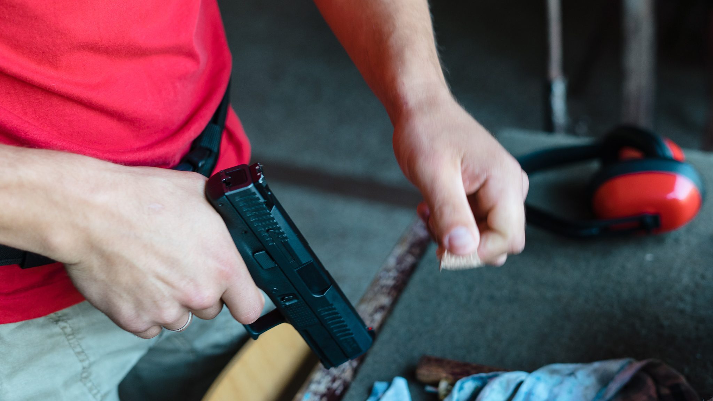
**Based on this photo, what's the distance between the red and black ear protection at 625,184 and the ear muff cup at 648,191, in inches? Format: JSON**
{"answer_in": 1.0}

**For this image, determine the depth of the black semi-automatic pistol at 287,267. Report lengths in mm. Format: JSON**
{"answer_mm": 478}

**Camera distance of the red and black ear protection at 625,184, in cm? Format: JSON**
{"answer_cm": 70.0}

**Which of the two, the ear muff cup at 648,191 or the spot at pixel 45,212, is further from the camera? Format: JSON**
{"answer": "ear muff cup at 648,191"}

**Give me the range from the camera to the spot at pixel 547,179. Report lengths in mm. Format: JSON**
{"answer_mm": 816}

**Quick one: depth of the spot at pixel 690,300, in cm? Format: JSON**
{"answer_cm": 63.8}

